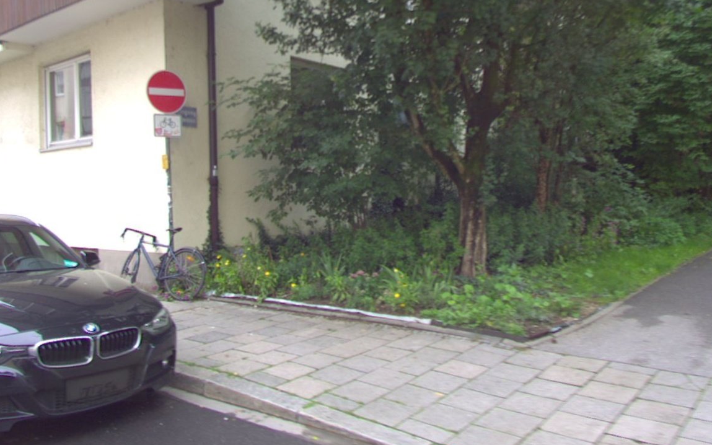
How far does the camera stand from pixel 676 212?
498 inches

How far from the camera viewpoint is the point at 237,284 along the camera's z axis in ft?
26.4

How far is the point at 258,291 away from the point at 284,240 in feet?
8.42

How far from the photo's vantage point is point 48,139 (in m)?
11.1

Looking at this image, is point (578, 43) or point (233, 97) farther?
point (233, 97)

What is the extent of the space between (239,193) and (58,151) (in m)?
3.59

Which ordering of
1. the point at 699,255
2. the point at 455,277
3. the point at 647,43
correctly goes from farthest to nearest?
the point at 699,255 → the point at 647,43 → the point at 455,277

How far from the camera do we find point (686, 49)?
12608 mm

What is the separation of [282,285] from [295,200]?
2.81m

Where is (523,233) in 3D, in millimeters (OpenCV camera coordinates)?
(2447, 155, 9285)

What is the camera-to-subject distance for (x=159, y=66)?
870cm

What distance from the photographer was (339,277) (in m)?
8.38

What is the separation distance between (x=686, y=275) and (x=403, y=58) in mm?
5414

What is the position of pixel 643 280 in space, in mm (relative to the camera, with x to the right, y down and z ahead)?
(3762, 731, 8457)

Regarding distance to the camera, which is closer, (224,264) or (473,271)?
(473,271)

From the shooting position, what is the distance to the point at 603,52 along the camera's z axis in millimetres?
8595

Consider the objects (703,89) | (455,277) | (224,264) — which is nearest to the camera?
(455,277)

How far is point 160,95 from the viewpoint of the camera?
8.28 meters

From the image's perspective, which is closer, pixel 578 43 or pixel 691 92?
pixel 578 43

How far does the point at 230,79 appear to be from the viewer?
9.61 m

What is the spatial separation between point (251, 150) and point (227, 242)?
5.00ft

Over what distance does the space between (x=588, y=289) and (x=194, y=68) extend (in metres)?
6.17

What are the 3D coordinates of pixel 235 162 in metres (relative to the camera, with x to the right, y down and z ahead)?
(-1.94, -0.92, 9.72)
